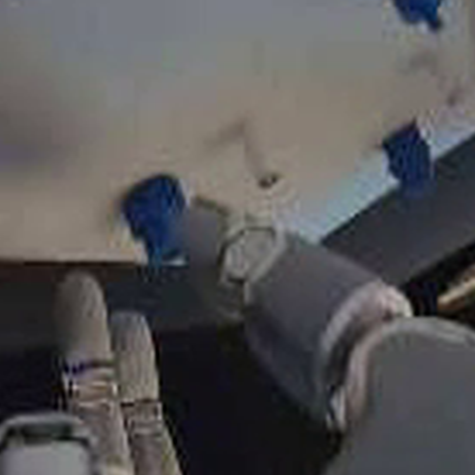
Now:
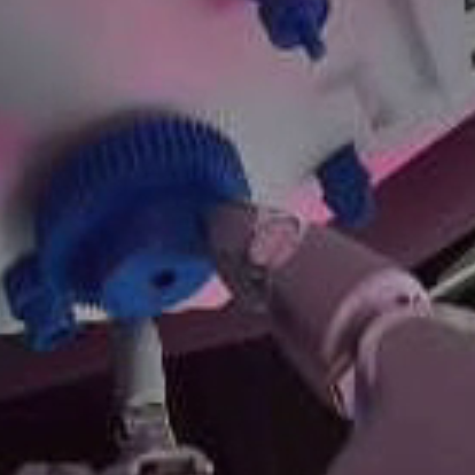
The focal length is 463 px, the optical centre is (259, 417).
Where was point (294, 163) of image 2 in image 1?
[366, 133]
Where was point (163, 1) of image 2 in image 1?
out of view
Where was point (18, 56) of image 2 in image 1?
out of view
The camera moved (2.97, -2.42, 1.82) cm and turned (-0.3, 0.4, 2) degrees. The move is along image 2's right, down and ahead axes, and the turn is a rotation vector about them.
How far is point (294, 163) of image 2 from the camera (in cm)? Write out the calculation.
Match in image 1: (366, 133)
Lens distortion: too large to triangulate
Estimated depth: about 16.5 cm
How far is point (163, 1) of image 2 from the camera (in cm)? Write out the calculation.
Match in image 1: out of view, so can't triangulate
Estimated depth: about 7.4 cm
